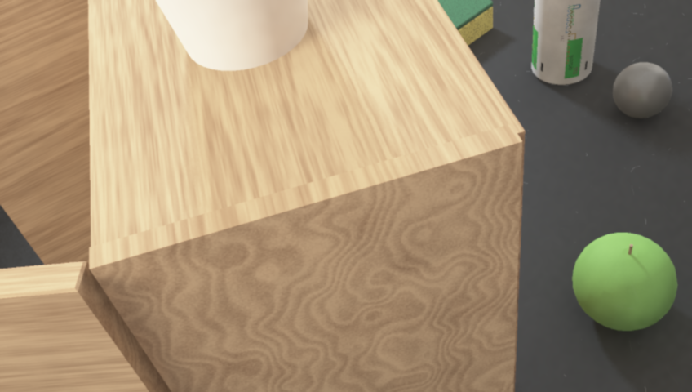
If I'm looking through this camera, how far away is the ball seen at [642, 90]? Answer in a sentence.
Answer: That's 72.3 centimeters.
If I'm looking through this camera, how far away is point [300, 381]? Answer in a sentence.
Answer: That's 35.9 centimeters.
If I'm looking through this camera, how far away is point [665, 206]? Answer in a sentence.
Answer: That's 68.0 centimeters.
If I'm looking through this camera, how far away is point [286, 87]? Answer in a sentence.
Answer: That's 32.6 centimeters.
If I'm looking through this camera, how far away is point [51, 0]? Answer in a sentence.
Answer: That's 46.0 centimeters.
If I'm looking through this camera, how far away is point [401, 205]? Answer in a sentence.
Answer: That's 28.8 centimeters.
Estimate the distance from the camera to point [513, 386]. Tell me briefly.
Answer: Close to 43.3 centimeters.
i need the depth for point [123, 386]
Tell me briefly.
Answer: Looks like 31.6 centimeters.
